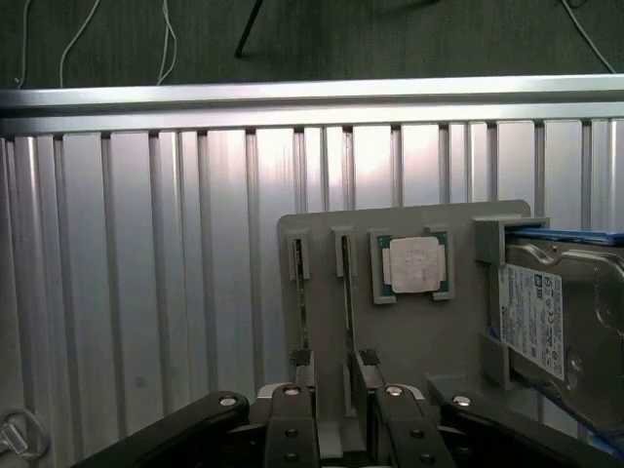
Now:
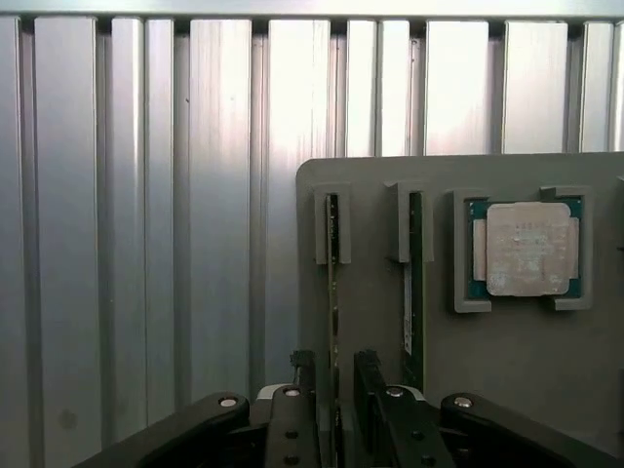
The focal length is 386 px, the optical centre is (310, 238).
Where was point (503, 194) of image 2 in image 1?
[400, 230]
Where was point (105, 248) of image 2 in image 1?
[159, 271]
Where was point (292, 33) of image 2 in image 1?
[270, 135]
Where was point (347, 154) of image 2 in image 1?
[307, 209]
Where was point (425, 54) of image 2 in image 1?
[353, 145]
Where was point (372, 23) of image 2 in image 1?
[320, 129]
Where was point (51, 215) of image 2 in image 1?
[124, 252]
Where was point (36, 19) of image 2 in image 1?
[111, 134]
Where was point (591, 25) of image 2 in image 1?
[452, 125]
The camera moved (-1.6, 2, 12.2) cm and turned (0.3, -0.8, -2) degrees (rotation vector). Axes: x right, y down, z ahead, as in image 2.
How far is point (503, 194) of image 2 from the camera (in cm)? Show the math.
Same point in image 1: (400, 230)
Lens distortion: small
Corrected for the turn = (400, 230) rotated by (-0.3, 0.8, 2) degrees = (406, 235)
Shift in x = 406 - 503 = -97 px
Pixels from centre = 406 - 310 = 96 px
Depth = (focal length · move right - pixels from centre · move ahead) / shift = (386 · (-1.6) - 96 · 12.2) / (-97) = (-617.6 - 1171.2) / (-97) = -1788.8 / (-97) = 18.4 cm
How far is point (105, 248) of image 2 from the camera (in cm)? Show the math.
Same point in image 1: (159, 271)
Lens distortion: small
Corrected for the turn = (159, 271) rotated by (-0.3, 0.8, 2) degrees = (164, 268)
Shift in x = 164 - 105 = 59 px
Pixels from centre = 164 - 310 = -146 px
Depth = (focal length · move right - pixels from centre · move ahead) / shift = (386 · (-1.6) - (-146) · 12.2) / 59 = (-617.6 - (-1781.2)) / 59 = 1163.6 / 59 = 19.7 cm
